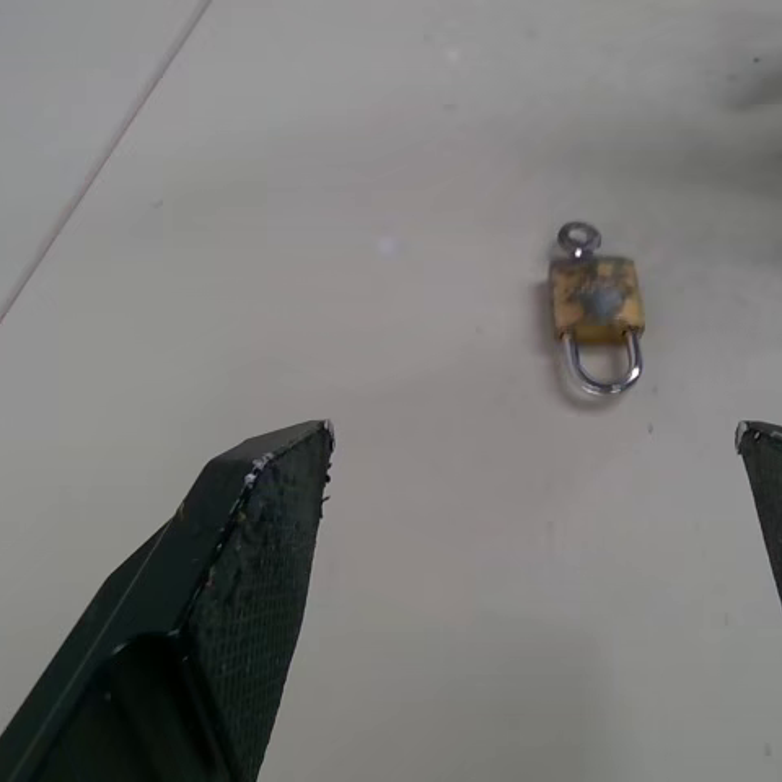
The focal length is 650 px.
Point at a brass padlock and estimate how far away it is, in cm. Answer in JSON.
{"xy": [597, 300], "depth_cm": 16.9}
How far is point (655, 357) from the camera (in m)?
0.163
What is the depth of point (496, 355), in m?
0.165
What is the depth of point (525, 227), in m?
0.185
